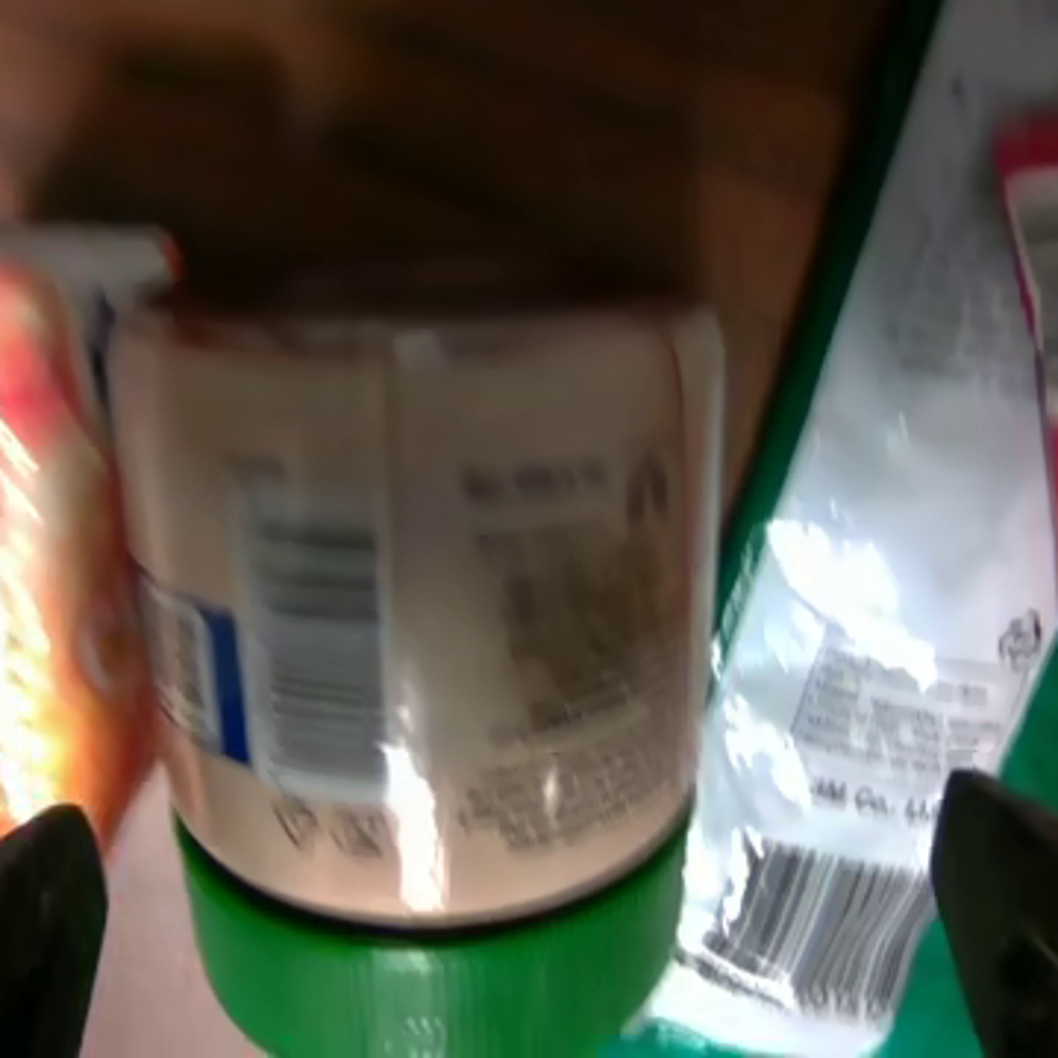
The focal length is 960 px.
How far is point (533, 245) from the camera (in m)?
0.137
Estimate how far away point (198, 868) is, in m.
0.107
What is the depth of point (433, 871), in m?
0.091
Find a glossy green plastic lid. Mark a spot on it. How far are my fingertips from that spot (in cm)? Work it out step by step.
Where the fingertips would meet: at (490, 873), depth ≈ 9.5 cm
Glossy green plastic lid: at (533, 985), depth ≈ 9.9 cm
Ahead = object depth - fingertip depth = 9.9 - 9.5 = 0.4 cm
Right of the fingertips ≈ 0.4 cm
Down from the fingertips ≈ 1.4 cm
Straight-line distance = √(ahead² + right² + down²) = √(0.4² + 0.4² + 1.4²) = 1.5 cm
